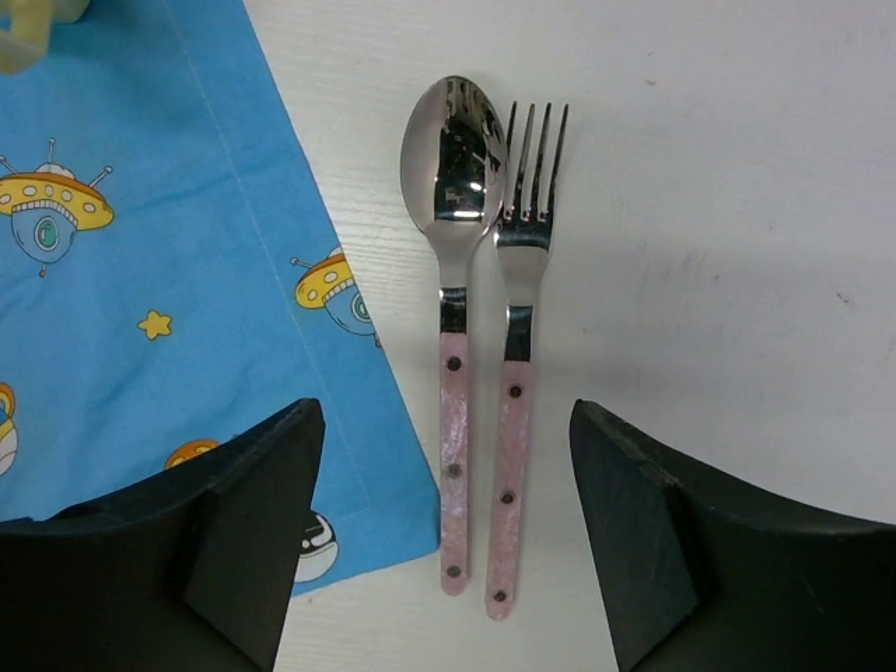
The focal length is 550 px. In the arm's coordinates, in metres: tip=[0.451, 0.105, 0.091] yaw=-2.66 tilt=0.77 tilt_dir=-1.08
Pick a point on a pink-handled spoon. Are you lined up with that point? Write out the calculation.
Pink-handled spoon: pixel (454, 336)
Spot straight below the gripper: (447, 367)
Offset right in the image ≈ 0.002 m
Offset up in the image ≈ 0.012 m
Image right, in the arm's axes = (cos(yaw), sin(yaw)) = (cos(-2.66), sin(-2.66)) = (-0.886, -0.463)
Image up, in the arm's axes = (-sin(yaw), cos(yaw)) = (0.463, -0.886)
Move = offset right × image right + offset up × image up = 0.002 × (-0.886, -0.463) + 0.012 × (0.463, -0.886) = (0.004, -0.012) m
Target = tip + move = (0.451, 0.105) + (0.004, -0.012) = (0.455, 0.093) m
Distance to move = √(0.004² + (-0.012)²) = 0.013 m
Lined up (within 0.02 m)? 0.013 < 0.02, so yes
